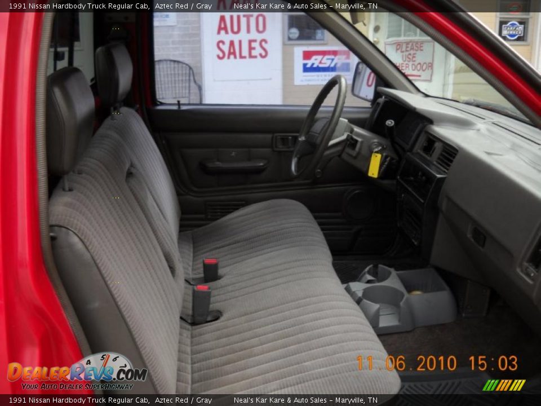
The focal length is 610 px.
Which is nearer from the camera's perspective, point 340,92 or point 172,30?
point 340,92

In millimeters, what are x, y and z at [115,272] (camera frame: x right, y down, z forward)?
(-315, 141, 1234)

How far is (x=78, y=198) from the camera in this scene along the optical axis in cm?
124

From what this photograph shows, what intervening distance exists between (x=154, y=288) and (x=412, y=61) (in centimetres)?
173

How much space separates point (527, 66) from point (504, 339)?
1.17 metres

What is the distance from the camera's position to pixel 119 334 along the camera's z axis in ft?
3.99

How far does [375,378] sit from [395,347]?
0.81 m

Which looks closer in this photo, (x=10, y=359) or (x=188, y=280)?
(x=10, y=359)

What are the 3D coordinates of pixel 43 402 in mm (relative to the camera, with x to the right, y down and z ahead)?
(-410, 360, 1093)

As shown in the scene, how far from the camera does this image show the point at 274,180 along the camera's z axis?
283 centimetres

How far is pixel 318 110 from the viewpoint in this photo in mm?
2639

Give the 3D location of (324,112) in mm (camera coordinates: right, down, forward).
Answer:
(251, -417, 2795)

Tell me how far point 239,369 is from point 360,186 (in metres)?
1.45

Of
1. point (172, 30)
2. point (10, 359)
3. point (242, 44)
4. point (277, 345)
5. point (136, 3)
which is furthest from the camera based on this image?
point (242, 44)

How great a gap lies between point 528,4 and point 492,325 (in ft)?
6.96

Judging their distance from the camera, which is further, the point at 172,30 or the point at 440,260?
the point at 172,30

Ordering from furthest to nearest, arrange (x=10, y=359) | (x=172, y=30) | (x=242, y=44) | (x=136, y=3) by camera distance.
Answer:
(x=242, y=44) → (x=172, y=30) → (x=136, y=3) → (x=10, y=359)

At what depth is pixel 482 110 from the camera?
2.30m

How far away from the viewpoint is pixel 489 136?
201 cm

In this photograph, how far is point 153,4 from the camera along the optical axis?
2598 millimetres

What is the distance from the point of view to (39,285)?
1060 millimetres

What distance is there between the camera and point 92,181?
1.37 meters

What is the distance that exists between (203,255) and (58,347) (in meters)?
1.19
